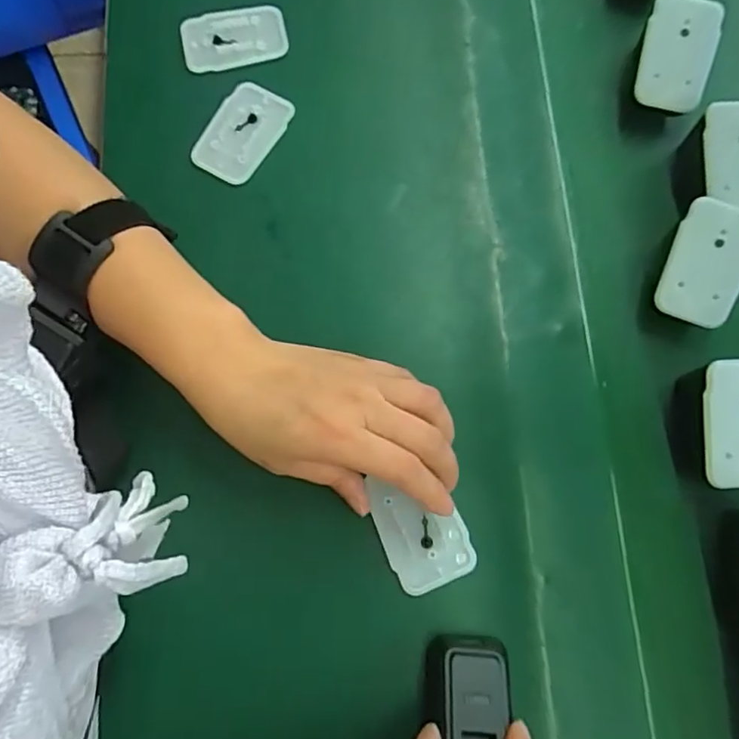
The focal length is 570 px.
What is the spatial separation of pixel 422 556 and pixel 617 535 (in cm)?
11.2

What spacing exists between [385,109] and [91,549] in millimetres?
314

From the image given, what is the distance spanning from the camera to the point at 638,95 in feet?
1.184

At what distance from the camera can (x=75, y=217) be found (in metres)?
0.282

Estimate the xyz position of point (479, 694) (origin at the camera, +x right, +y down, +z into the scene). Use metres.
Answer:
(0.053, 0.158, 0.282)

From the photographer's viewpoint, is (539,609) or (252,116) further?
(252,116)

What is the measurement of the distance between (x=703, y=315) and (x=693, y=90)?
0.145m

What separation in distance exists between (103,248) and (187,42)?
0.627 feet

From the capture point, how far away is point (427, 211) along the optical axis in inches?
14.09

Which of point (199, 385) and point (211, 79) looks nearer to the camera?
point (199, 385)

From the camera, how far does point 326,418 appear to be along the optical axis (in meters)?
0.272

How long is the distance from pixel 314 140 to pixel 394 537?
0.253m

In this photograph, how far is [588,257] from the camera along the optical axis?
0.384 m

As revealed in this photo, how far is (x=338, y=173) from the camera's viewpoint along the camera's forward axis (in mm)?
365

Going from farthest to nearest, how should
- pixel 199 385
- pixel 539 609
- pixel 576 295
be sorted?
pixel 576 295
pixel 539 609
pixel 199 385

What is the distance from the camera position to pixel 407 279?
0.353 metres

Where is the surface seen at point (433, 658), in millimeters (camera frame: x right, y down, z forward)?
(33, 152, 302)

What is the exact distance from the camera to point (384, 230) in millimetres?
358

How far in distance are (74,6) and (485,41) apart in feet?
1.228

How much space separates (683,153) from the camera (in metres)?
0.365

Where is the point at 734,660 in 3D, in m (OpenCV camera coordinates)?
(0.197, 0.157, 0.316)

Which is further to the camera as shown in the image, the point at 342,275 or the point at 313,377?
the point at 342,275

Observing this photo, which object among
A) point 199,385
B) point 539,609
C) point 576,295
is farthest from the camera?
point 576,295
